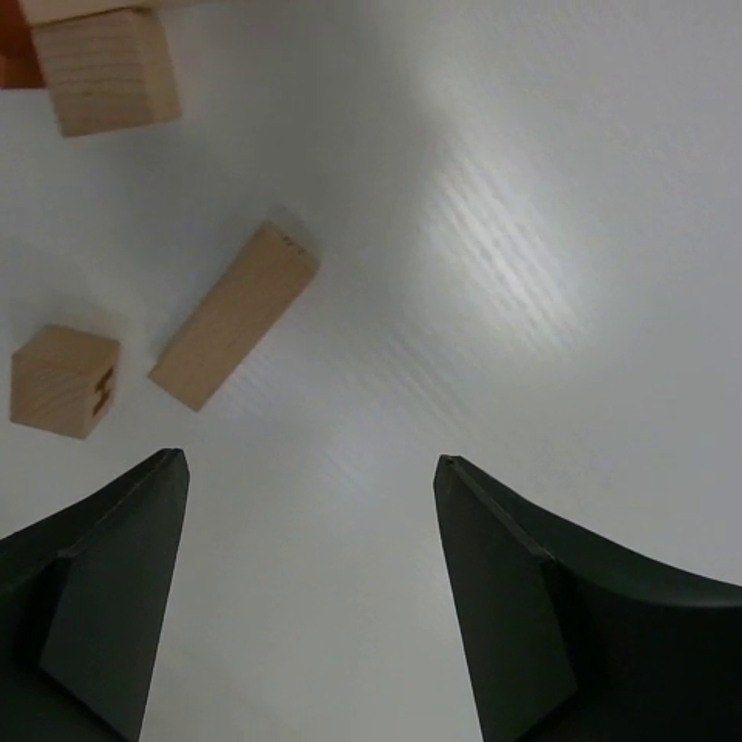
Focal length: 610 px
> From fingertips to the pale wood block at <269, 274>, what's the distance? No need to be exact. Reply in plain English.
About 9 cm.
